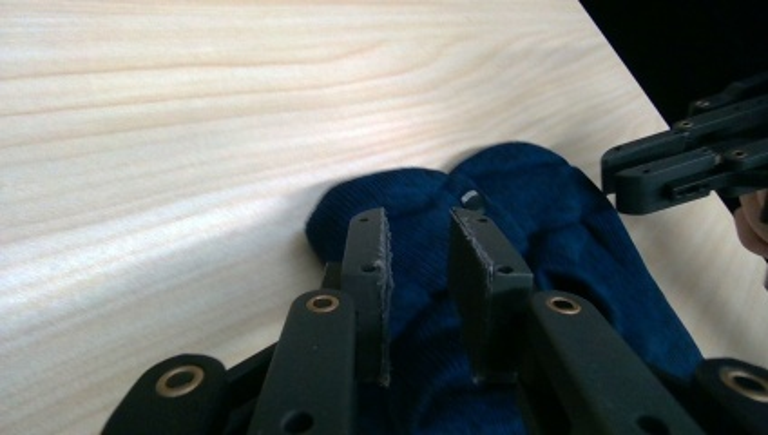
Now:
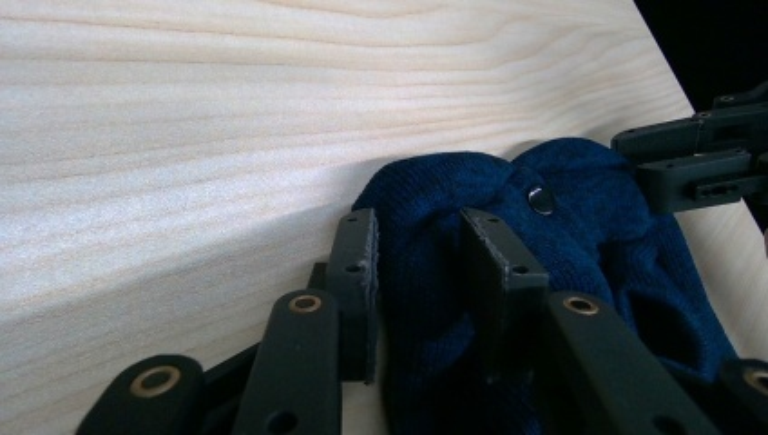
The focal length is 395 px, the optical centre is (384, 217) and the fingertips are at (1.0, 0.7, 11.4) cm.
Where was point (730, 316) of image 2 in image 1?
[685, 289]
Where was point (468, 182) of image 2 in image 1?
[399, 193]
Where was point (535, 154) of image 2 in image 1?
[472, 162]
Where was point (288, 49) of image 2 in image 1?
[245, 103]
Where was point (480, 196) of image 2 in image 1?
[413, 204]
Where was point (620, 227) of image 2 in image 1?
[549, 216]
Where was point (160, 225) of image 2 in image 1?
[150, 255]
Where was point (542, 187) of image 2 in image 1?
[476, 190]
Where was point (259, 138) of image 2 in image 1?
[225, 178]
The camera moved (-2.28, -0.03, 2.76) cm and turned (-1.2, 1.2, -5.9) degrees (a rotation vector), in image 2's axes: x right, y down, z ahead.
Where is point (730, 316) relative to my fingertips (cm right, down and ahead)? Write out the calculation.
Same point in image 1: (685, 289)
Lens distortion: small
Corrected for the turn = (685, 289) rotated by (1.2, -1.2, 5.9) degrees = (663, 309)
Disparity in x = 663 - 730 = -67 px
Pixels from centre = 663 - 384 = 279 px
Depth = (focal length * move right - pixels from centre * move ahead) / disparity = (395 * (-2.28) - 279 * 2.76) / (-67) = (-900.6 - 770.04) / (-67) = -1670.64 / (-67) = 24.9 cm
Right of the camera ≈ 22.1 cm
Down from the camera ≈ 6.3 cm
From the fingertips = (right, down, depth) - fingertips = (22.1, 6.3, 24.9) - (1.0, 0.7, 11.4) = (21.1, 5.6, 13.5) cm
Between the fingers? no
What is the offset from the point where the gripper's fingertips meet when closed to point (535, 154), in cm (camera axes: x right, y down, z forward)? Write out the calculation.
Same point in image 1: (472, 162)
Lens distortion: small
Corrected for the turn = (472, 162) rotated by (1.2, -1.2, 5.9) degrees = (469, 163)
Disparity in x = 469 - 535 = -66 px
Pixels from centre = 469 - 384 = 85 px
Depth = (focal length * move right - pixels from centre * move ahead) / disparity = (395 * (-2.28) - 85 * 2.76) / (-66) = (-900.6 - 234.6) / (-66) = -1135.2 / (-66) = 17.2 cm
Right of the camera = (x - centre x) * depth / focal length = (535 - 384) * 17.2 / 395 = 6.6 cm
Down from the camera = (y - centre y) * depth / focal length = (154 - 217) * 17.2 / 395 = -2.7 cm
From the fingertips = (right, down, depth) - fingertips = (6.6, -2.7, 17.2) - (1.0, 0.7, 11.4) = (5.6, -3.4, 5.8) cm
Between the fingers? no
